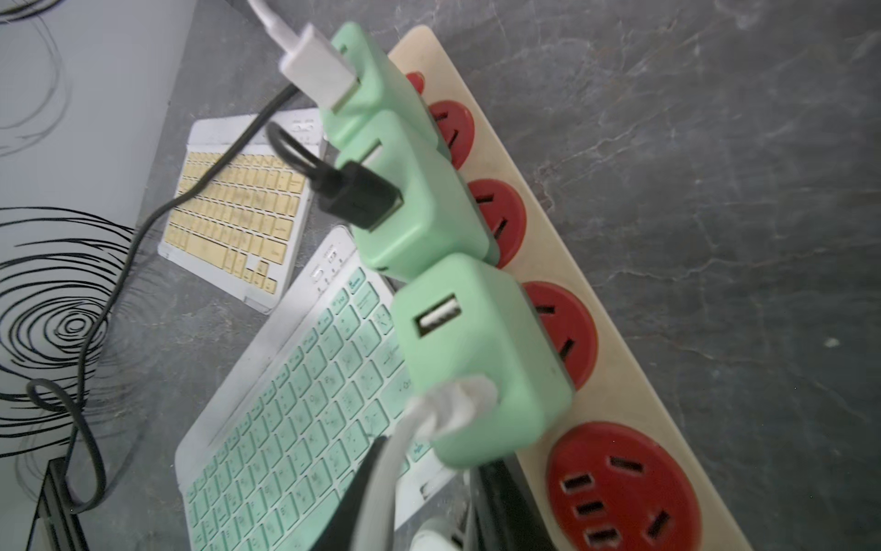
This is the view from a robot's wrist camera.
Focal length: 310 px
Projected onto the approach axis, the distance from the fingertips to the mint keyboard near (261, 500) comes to 5.2 centimeters.
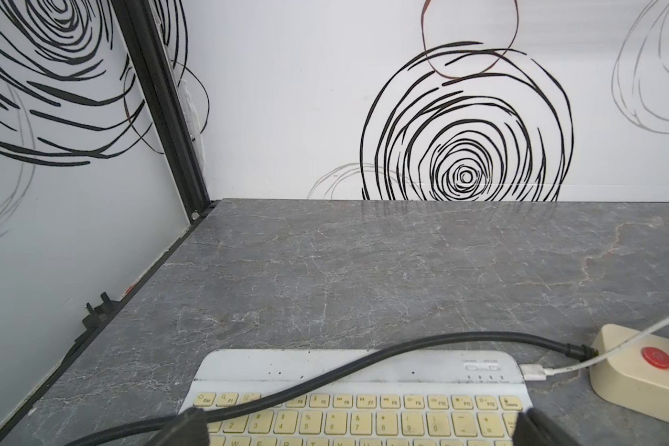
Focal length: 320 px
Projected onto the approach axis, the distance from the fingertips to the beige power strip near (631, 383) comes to 8.6 centimeters.
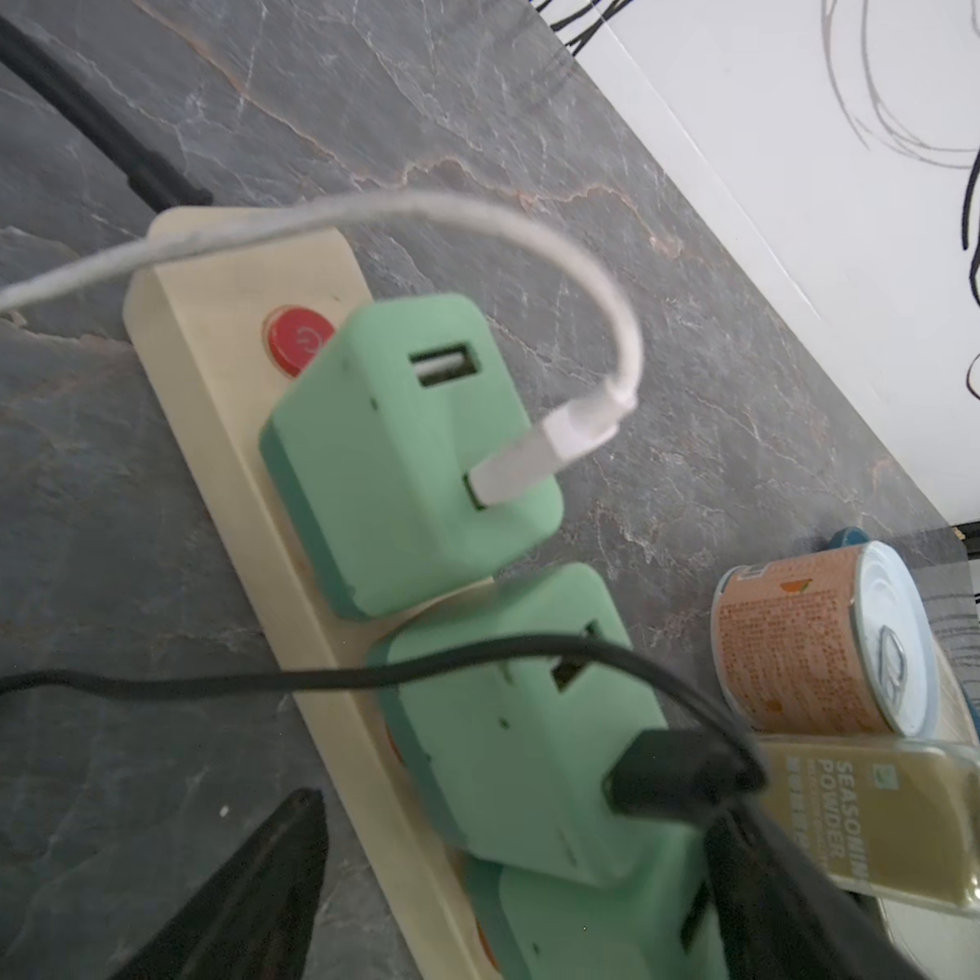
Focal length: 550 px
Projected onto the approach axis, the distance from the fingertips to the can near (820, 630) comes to 10.3 centimeters.
